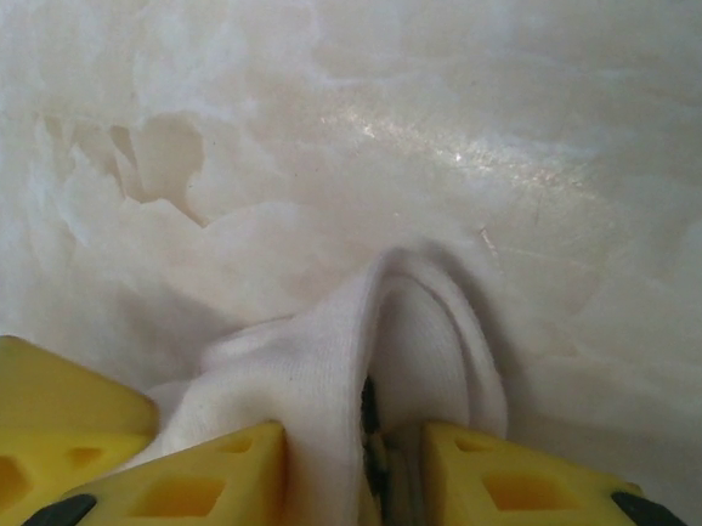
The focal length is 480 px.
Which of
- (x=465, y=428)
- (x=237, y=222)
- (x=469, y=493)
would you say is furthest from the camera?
(x=237, y=222)

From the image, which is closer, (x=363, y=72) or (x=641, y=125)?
(x=641, y=125)

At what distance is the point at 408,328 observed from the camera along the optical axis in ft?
0.299

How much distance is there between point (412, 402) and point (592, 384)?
0.106 feet

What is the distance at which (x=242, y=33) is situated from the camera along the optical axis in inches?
4.35

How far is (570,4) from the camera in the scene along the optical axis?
0.249 feet

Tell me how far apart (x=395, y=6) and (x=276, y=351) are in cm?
7.1

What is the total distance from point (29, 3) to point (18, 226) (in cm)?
7.9

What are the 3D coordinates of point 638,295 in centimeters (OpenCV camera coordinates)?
(4.7, 0.5, 7.8)

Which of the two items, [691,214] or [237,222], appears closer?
[691,214]

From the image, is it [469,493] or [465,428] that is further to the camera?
[465,428]

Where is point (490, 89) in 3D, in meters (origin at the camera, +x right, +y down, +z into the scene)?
(0.025, -0.031, 0.085)

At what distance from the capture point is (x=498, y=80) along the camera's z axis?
0.084m

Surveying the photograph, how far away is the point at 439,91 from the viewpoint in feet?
0.293

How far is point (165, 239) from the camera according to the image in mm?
138

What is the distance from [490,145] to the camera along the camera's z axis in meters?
0.086

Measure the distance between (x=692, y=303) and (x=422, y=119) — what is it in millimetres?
56

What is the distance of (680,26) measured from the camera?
69mm

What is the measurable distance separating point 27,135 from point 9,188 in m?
0.027

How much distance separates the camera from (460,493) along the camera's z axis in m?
0.065

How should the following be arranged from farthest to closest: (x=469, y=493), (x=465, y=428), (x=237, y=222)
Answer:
1. (x=237, y=222)
2. (x=465, y=428)
3. (x=469, y=493)

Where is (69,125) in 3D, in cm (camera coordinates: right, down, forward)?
(-9.0, -4.4, 15.3)
